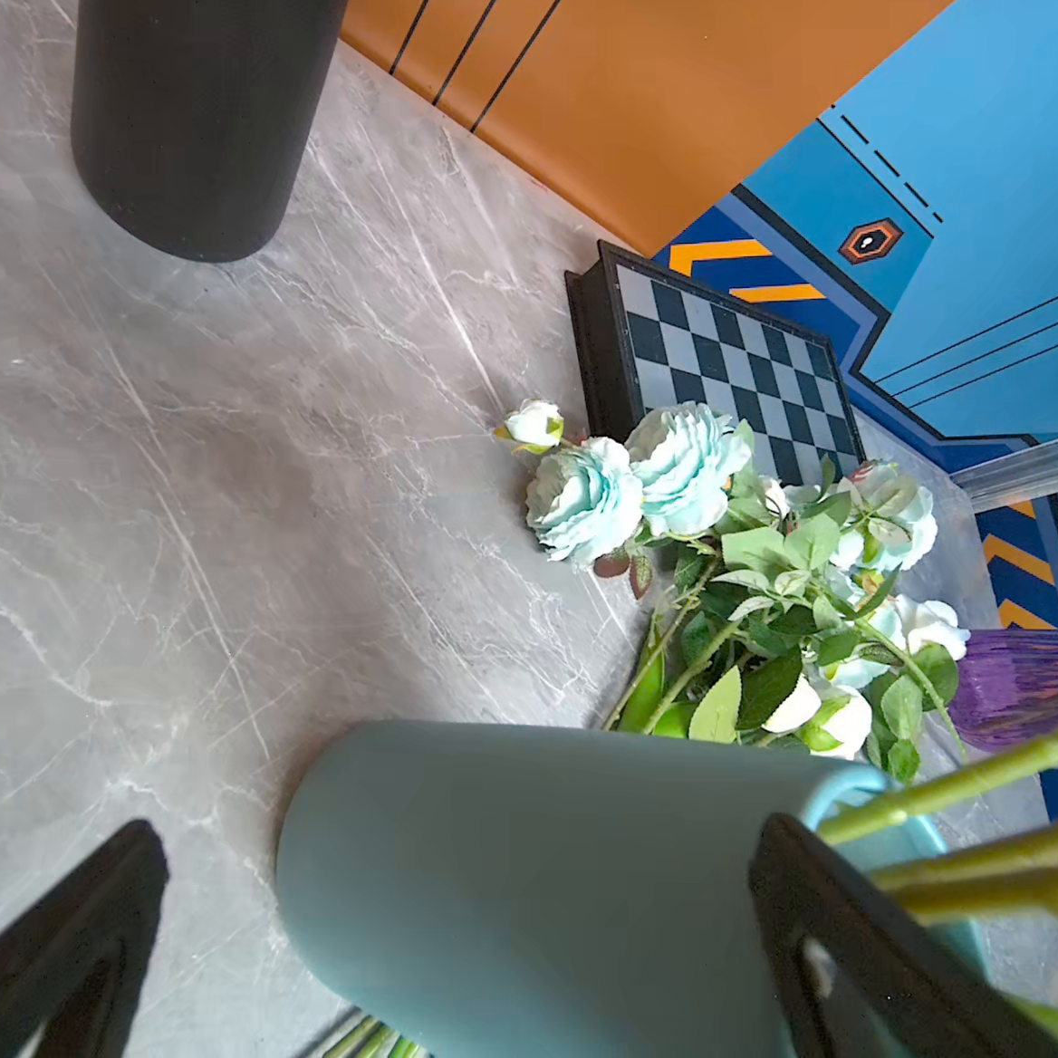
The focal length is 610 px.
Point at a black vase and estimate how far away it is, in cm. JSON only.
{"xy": [201, 48], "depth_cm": 21.9}
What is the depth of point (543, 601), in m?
0.36
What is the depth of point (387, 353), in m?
0.36
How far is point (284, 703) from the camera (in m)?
0.27
